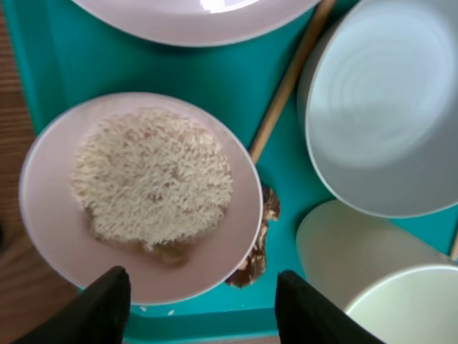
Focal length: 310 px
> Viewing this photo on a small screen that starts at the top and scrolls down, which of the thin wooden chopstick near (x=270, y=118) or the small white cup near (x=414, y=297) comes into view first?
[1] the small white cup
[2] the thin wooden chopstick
[2] the thin wooden chopstick
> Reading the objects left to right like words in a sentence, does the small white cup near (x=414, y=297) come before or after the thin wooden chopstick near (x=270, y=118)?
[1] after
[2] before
[1] after
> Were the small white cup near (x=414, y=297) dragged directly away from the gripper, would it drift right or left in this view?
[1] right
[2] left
[1] right
